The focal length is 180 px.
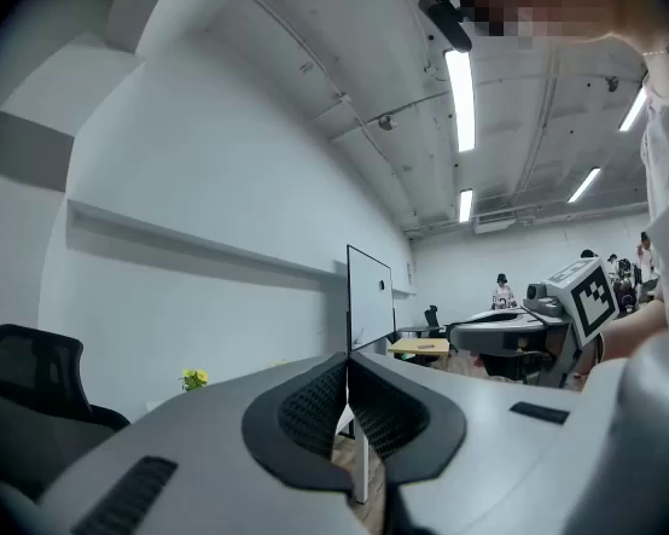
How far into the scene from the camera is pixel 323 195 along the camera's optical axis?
5.633ft

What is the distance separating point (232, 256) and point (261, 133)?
0.928 metres

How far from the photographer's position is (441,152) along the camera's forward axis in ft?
7.662

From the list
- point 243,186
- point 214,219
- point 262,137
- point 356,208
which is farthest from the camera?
point 356,208

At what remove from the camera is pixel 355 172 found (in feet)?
8.401

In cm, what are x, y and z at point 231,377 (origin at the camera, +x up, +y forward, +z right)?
(-64.2, 90.5, -60.3)

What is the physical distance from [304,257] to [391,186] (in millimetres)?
2544

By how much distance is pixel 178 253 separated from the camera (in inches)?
30.71

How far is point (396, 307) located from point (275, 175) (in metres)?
3.254

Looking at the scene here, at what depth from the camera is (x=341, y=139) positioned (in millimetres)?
2002

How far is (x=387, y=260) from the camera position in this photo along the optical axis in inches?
122.06

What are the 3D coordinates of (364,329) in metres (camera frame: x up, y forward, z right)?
(-0.581, 1.653, 0.274)

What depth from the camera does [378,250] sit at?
281.8 cm

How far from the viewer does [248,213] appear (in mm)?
997

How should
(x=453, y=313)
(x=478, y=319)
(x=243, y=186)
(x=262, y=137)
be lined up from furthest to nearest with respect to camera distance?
(x=453, y=313) > (x=262, y=137) > (x=243, y=186) > (x=478, y=319)

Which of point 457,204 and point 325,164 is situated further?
point 457,204

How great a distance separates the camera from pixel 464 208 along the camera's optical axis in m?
3.025

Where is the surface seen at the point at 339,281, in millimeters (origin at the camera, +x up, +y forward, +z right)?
(-163, 2034, 60)

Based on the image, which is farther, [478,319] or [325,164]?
[325,164]

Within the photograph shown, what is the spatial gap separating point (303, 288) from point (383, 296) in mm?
1125

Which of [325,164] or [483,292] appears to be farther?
[483,292]

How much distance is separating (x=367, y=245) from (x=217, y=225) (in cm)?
195.3

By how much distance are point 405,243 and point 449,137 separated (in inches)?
116.70
